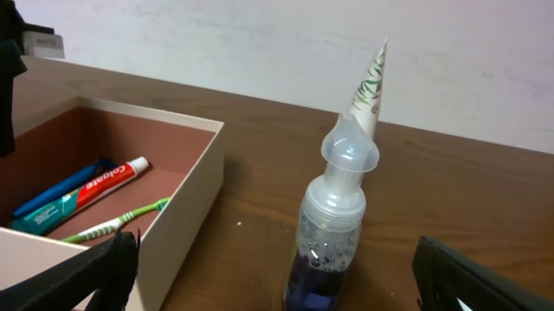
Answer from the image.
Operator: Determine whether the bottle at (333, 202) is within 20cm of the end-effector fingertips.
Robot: yep
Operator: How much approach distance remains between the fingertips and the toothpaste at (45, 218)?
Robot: Still 6.0in.
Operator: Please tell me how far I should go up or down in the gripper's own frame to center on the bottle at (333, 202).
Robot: Shift 1.0in down.
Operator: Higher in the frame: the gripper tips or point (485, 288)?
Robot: The gripper tips are higher in the frame.
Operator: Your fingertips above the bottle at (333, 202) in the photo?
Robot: Nope.
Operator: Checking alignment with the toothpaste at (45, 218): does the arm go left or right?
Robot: Left, no doubt.
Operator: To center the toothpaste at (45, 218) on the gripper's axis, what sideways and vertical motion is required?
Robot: You'd move 9.0in to the left and 4.0in down.
